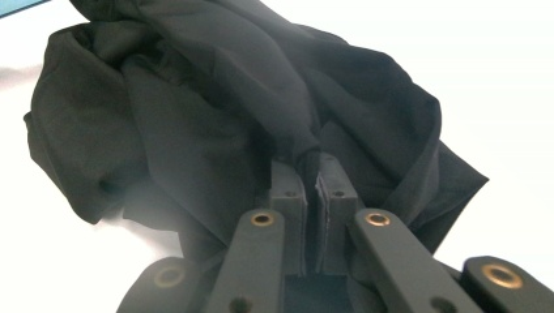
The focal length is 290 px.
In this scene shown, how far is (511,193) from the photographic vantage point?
0.469 ft

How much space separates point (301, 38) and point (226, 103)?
65 millimetres

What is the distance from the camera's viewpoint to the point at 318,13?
0.819ft

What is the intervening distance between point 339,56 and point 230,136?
0.083 m

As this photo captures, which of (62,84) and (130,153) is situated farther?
(62,84)

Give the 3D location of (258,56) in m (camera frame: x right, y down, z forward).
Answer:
(-0.009, -0.048, 0.138)

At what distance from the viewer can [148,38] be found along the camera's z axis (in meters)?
0.164

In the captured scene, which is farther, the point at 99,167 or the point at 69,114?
the point at 69,114

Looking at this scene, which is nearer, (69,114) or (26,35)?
(69,114)

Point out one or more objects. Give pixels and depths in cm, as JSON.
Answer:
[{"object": "garment", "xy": [196, 103], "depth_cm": 13.7}]

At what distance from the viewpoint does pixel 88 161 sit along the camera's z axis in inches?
4.79

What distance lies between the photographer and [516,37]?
217 millimetres

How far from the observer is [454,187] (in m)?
0.131

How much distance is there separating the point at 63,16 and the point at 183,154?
259 mm

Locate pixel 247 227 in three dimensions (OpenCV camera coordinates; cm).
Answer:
(-0.7, 1.7, 6.8)

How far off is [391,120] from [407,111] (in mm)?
10

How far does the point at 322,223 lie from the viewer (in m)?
0.083

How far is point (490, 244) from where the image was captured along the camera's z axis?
12.9 cm
